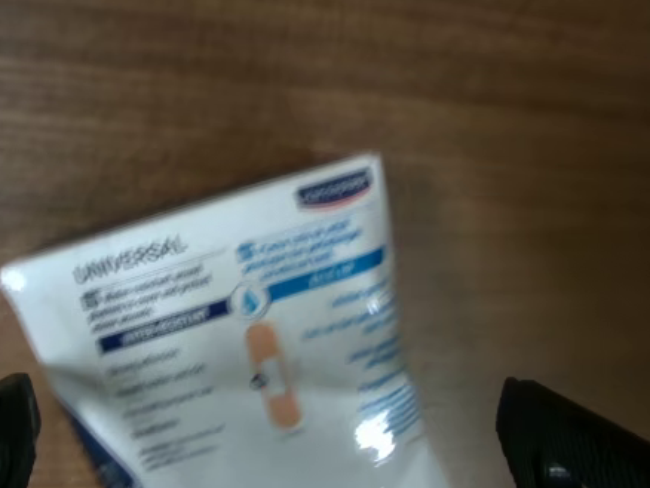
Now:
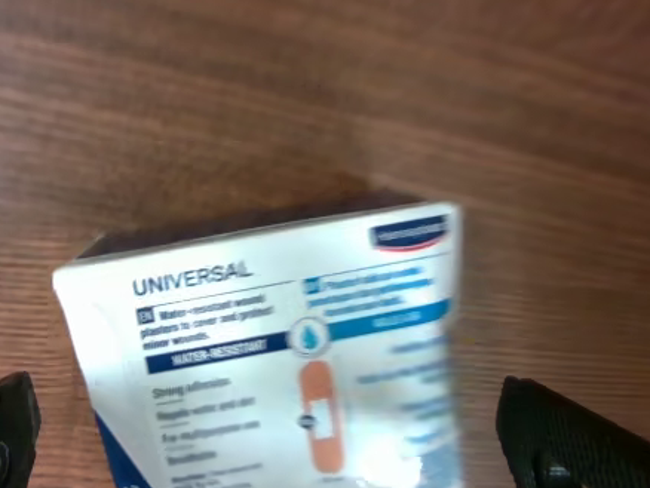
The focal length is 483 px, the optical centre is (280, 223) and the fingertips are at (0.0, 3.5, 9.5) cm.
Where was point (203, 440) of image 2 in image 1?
[162, 411]
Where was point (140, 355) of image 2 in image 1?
[91, 338]
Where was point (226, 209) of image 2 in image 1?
[174, 195]
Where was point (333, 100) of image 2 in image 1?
[264, 76]
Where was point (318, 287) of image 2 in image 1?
[251, 252]
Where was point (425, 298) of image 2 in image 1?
[357, 250]
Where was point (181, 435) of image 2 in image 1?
[141, 409]
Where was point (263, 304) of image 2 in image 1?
[200, 275]
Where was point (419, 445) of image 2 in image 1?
[373, 392]
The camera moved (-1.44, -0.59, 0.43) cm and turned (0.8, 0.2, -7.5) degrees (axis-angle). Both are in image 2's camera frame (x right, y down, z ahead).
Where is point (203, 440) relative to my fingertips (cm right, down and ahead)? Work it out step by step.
Same point in image 1: (162, 411)
Lens distortion: small
Corrected for the turn = (162, 411) rotated by (-0.8, -0.2, 7.5) degrees = (135, 402)
Disparity in x = 135 − 203 = -68 px
Pixels from centre = 135 − 280 = -145 px
Depth = (focal length × move right − pixels from centre × move ahead) / disparity = (483 × (-1.44) − (-145) × 0.43) / (-68) = (-695.52 − (-62.35)) / (-68) = -633.17 / (-68) = 9.3 cm
Right of the camera = (x − centre x) × depth / focal length = (203 − 280) × 9.3 / 483 = -1.5 cm
Down from the camera = (y − centre y) × depth / focal length = (440 − 223) × 9.3 / 483 = 4.2 cm
Offset = (right, down, depth) − fingertips = (-1.5, 4.2, 9.3) − (0.0, 3.5, 9.5) = (-1.5, 0.7, -0.2) cm
Between the fingers? yes
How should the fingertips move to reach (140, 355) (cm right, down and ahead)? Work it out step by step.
Same point in image 1: (91, 338)
Lens distortion: small
Corrected for the turn = (91, 338) rotated by (-0.8, -0.2, 7.5) degrees = (75, 319)
Disparity in x = 75 − 140 = -65 px
Pixels from centre = 75 − 280 = -205 px
Depth = (focal length × move right − pixels from centre × move ahead) / disparity = (483 × (-1.44) − (-205) × 0.43) / (-65) = (-695.52 − (-88.15)) / (-65) = -607.37 / (-65) = 9.3 cm
Right of the camera = (x − centre x) × depth / focal length = (140 − 280) × 9.3 / 483 = -2.7 cm
Down from the camera = (y − centre y) × depth / focal length = (355 − 223) × 9.3 / 483 = 2.5 cm
Offset = (right, down, depth) − fingertips = (-2.7, 2.5, 9.3) − (0.0, 3.5, 9.5) = (-2.7, -1.0, -0.2) cm
Between the fingers? maybe
